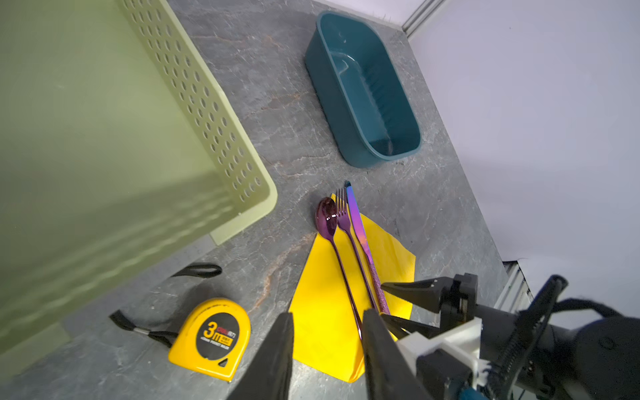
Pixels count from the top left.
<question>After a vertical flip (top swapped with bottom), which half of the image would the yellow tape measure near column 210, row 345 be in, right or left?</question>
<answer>left</answer>
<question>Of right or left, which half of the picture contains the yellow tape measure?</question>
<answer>left</answer>
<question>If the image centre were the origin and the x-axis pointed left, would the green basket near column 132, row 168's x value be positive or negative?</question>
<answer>positive</answer>
